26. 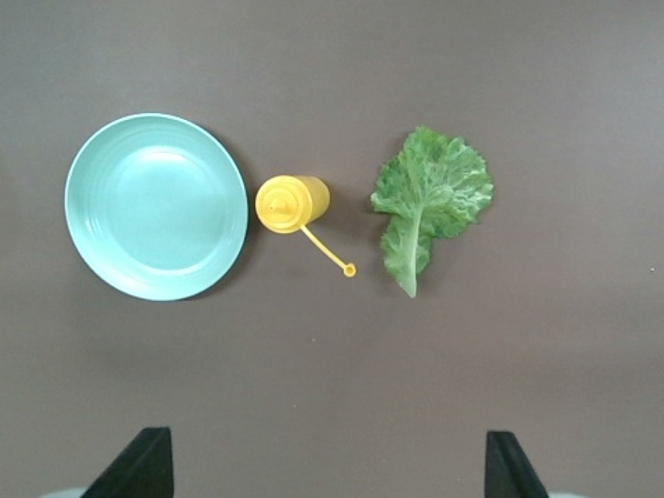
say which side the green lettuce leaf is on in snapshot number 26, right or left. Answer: right
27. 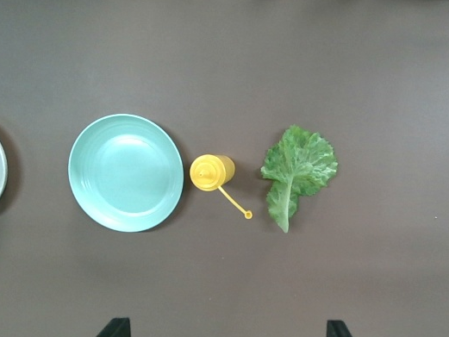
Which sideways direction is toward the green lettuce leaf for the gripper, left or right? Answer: right
